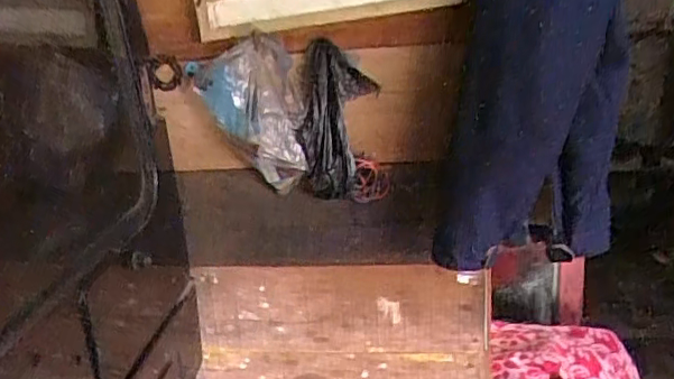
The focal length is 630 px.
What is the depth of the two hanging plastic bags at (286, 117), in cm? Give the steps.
Edges: (193, 87), (381, 87)
Real size: about 31.4 cm
Apparent size = 381 - 193 = 188 px
Distance = focal length * real size / apparent size = 630 * 31.4 / 188 = 105.2 cm
